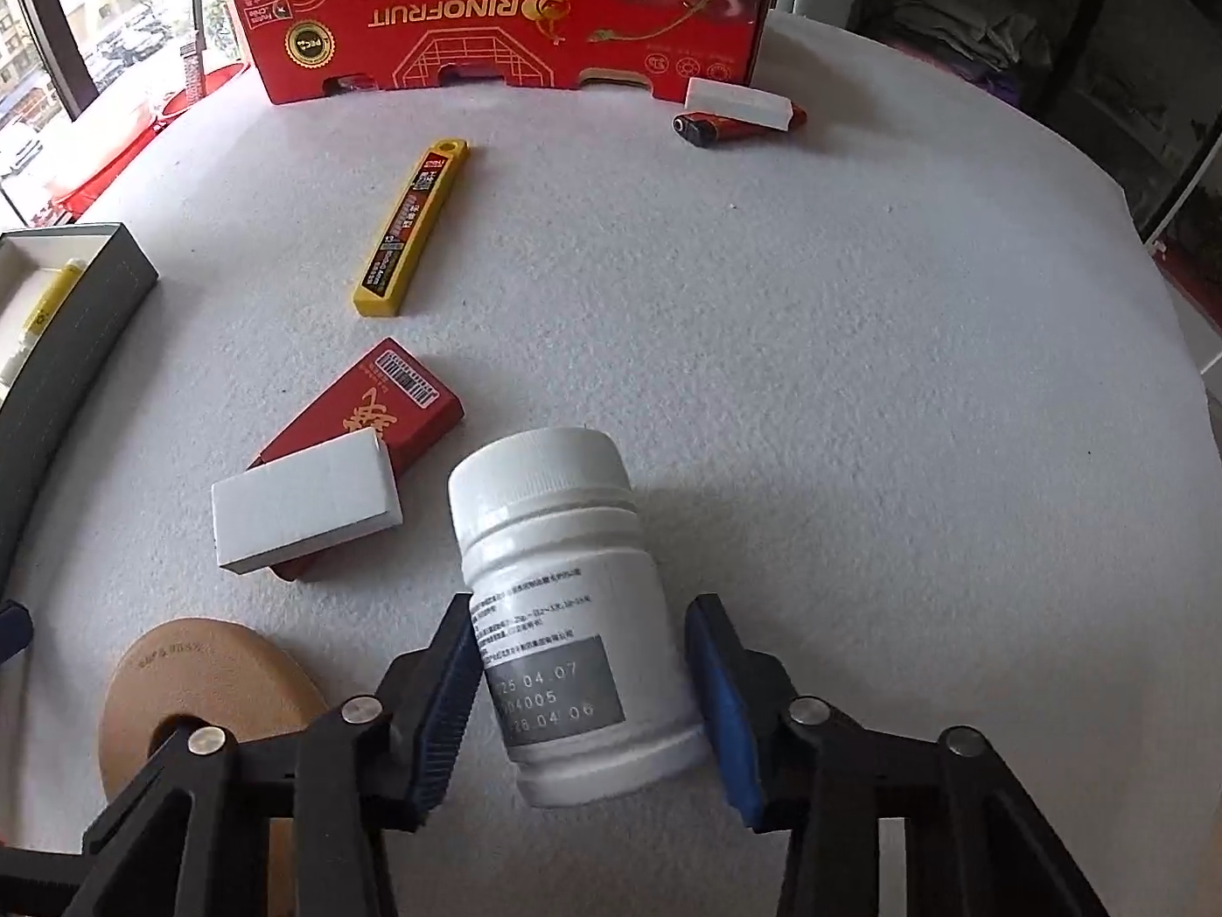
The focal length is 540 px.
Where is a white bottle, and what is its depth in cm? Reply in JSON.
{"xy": [578, 642], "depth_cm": 8.7}
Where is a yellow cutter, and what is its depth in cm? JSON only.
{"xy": [388, 271], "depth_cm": 16.0}
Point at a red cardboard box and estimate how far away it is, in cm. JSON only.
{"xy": [466, 14], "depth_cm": 19.0}
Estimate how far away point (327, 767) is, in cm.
6.2
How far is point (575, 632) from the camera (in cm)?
8.7
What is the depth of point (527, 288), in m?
0.17
